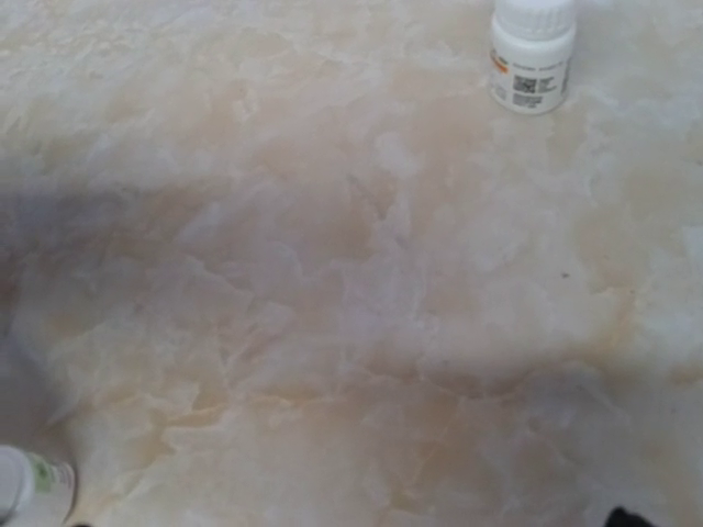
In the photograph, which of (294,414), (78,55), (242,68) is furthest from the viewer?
(78,55)

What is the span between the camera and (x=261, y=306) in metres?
0.21

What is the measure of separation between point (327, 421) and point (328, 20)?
19.7 centimetres

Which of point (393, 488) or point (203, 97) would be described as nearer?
point (393, 488)

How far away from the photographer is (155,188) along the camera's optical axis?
0.817 ft

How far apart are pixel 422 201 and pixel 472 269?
3.5 cm

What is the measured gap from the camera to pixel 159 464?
196 millimetres

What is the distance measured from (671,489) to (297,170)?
0.614 ft

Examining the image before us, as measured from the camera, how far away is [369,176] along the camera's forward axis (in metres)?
0.23

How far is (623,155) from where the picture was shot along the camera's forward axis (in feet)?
0.69

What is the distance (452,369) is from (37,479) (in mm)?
152

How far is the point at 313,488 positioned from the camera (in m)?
0.18

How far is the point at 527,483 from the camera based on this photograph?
0.17m

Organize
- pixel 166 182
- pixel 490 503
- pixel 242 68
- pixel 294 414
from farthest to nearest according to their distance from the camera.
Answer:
1. pixel 242 68
2. pixel 166 182
3. pixel 294 414
4. pixel 490 503

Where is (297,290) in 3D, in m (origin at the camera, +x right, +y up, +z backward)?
(-0.019, -0.010, -0.215)

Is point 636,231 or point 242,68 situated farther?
point 242,68

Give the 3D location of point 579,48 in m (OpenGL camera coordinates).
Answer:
(0.108, 0.099, -0.238)

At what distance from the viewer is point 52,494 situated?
18.2 centimetres

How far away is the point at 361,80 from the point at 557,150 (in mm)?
94

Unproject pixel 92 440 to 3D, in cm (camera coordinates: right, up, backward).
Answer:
(-10.0, -7.0, -20.5)

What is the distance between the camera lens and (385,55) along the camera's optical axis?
0.26 meters

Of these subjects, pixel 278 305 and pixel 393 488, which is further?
pixel 278 305
